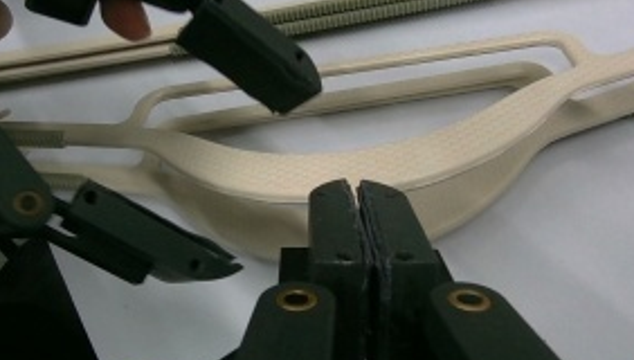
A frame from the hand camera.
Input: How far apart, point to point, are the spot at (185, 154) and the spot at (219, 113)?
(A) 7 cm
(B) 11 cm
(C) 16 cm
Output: A
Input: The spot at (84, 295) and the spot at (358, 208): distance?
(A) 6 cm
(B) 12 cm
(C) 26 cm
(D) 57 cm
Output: B
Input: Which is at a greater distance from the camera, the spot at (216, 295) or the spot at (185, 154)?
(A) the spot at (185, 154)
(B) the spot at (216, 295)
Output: B
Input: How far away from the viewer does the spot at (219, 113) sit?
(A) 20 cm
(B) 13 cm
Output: A
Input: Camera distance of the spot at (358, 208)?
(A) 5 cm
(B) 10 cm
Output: B
